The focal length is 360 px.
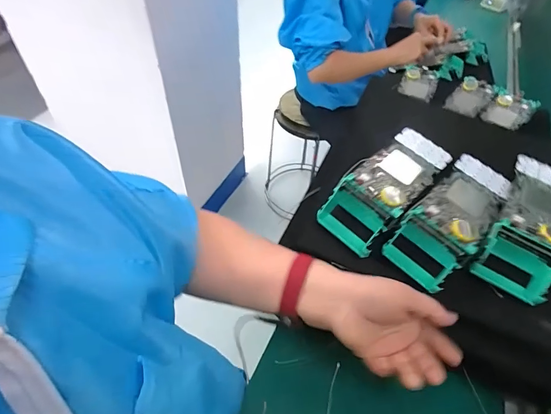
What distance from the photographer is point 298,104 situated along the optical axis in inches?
52.15

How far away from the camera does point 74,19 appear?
1.318 m

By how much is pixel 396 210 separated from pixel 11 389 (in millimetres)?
318

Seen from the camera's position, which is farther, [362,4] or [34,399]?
[362,4]

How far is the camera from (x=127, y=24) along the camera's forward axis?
4.190 ft

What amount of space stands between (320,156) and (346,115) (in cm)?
19.4

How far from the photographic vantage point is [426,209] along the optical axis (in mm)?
352

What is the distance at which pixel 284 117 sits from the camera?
1.346 metres

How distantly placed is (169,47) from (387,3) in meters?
0.755

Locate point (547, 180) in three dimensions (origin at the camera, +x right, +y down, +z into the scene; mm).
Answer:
(311, -30, 387)

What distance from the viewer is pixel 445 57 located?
3.085ft

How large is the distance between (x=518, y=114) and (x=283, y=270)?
57.3cm

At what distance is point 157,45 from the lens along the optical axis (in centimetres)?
133.5

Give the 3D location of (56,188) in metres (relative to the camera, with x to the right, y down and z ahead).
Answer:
(-0.128, -0.010, 0.223)

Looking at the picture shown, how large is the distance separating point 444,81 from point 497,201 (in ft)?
2.323

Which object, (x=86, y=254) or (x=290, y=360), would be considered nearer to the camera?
(x=86, y=254)

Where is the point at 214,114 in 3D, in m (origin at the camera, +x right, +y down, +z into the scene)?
(-0.238, -0.364, 1.483)

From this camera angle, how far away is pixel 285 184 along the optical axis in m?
1.668

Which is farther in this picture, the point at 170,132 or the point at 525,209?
the point at 170,132

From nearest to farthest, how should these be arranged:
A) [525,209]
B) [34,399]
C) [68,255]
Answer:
[34,399] < [68,255] < [525,209]

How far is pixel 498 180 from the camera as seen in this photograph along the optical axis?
0.398 m

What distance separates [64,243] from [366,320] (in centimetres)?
25.5

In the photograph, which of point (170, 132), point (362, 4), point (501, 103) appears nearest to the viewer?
point (501, 103)
